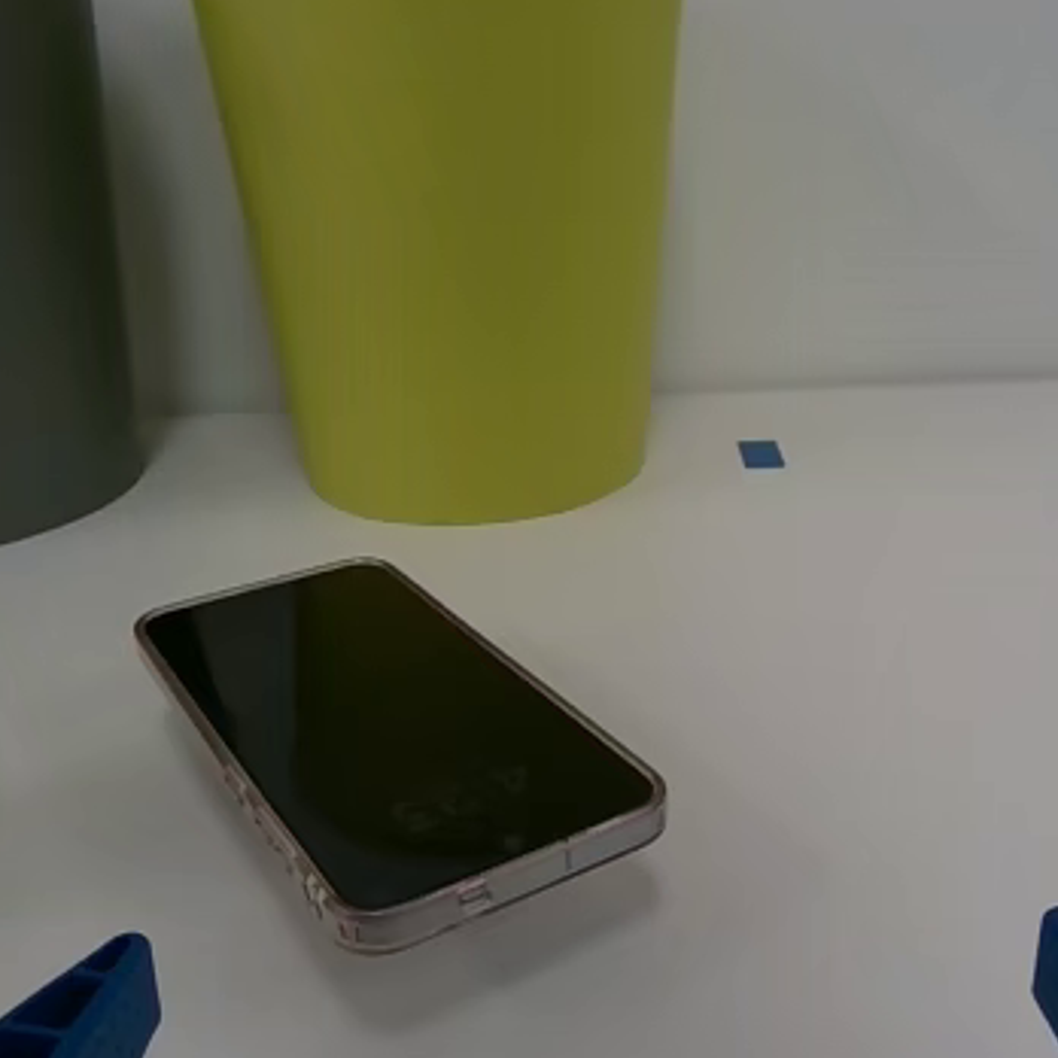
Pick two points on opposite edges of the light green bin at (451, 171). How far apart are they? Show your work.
True size ≈ 16.7 cm
Edge pixels: (244, 205), (664, 205)
Apparent size = 664 − 244 = 420 px
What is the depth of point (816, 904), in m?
0.287
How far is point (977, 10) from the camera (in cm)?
57.4
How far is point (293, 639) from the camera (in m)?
0.330
